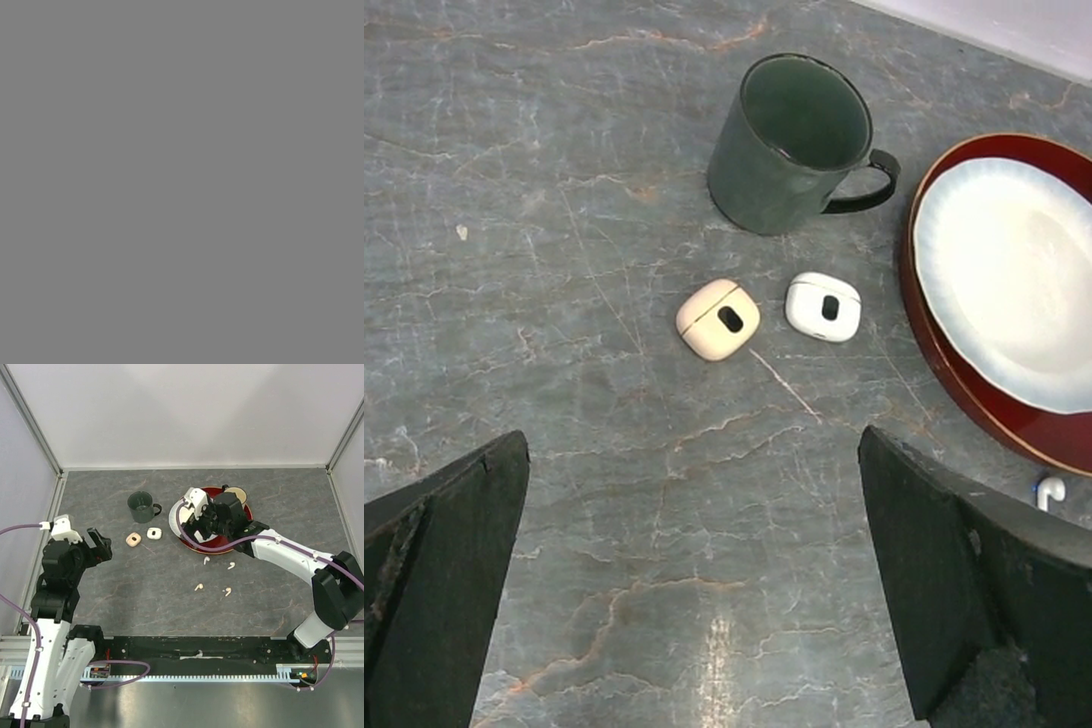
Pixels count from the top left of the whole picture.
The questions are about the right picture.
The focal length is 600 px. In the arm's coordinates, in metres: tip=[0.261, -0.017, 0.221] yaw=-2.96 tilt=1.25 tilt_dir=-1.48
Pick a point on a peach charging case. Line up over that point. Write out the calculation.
Peach charging case: at (718, 318)
Where the gripper would land: (600, 523)
Error right in the image ≈ 0.065 m
Error up in the image ≈ 0.124 m
Image right, in the arm's axes = (cos(yaw), sin(yaw)) = (cos(-2.96), sin(-2.96)) = (-0.984, -0.181)
Image up, in the arm's axes = (-sin(yaw), cos(yaw)) = (0.181, -0.984)
Move = error right × image right + error up × image up = 0.065 × (-0.984, -0.181) + 0.124 × (0.181, -0.984) = (-0.042, -0.134) m
Goal = tip + move = (0.261, -0.017) + (-0.042, -0.134) = (0.219, -0.151) m
Distance to move = √((-0.042)² + (-0.134)²) = 0.140 m
Lined up to begin with (within 0.02 m)? 0.140 ≥ 0.02, so no
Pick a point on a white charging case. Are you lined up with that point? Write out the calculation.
White charging case: at (823, 303)
Where the gripper would land: (600, 523)
Error right in the image ≈ 0.141 m
Error up in the image ≈ 0.146 m
Image right, in the arm's axes = (cos(yaw), sin(yaw)) = (cos(-2.96), sin(-2.96)) = (-0.984, -0.181)
Image up, in the arm's axes = (-sin(yaw), cos(yaw)) = (0.181, -0.984)
Move = error right × image right + error up × image up = 0.141 × (-0.984, -0.181) + 0.146 × (0.181, -0.984) = (-0.112, -0.169) m
Goal = tip + move = (0.261, -0.017) + (-0.112, -0.169) = (0.149, -0.186) m
Distance to move = √((-0.112)² + (-0.169)²) = 0.203 m
Lined up (within 0.02 m)? 0.203 ≥ 0.02, so no
